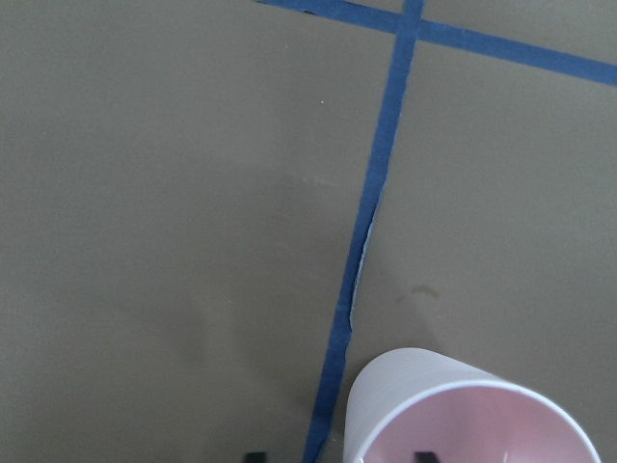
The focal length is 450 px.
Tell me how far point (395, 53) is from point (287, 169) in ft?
0.246

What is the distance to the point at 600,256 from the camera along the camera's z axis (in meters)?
0.214

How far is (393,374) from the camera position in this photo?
0.185 metres

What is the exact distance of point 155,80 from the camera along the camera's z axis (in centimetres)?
21.0

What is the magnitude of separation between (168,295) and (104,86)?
0.336 feet

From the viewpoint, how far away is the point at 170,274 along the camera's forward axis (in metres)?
0.210

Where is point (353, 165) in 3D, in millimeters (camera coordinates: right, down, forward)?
(21, -32, 212)

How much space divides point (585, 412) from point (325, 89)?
197 mm

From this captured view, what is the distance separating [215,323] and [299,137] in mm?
96

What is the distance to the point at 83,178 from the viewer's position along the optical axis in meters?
0.209

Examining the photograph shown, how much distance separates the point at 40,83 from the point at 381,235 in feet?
0.575

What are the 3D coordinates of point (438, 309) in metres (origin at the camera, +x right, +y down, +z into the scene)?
(0.061, 0.035, 0.212)

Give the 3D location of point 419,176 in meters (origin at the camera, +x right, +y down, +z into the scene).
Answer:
(0.052, -0.028, 0.212)

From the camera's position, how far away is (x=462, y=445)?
207 millimetres

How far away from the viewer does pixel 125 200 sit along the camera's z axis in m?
0.210

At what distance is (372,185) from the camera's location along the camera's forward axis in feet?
0.695

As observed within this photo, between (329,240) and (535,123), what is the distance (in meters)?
0.113

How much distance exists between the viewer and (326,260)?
21.1 cm
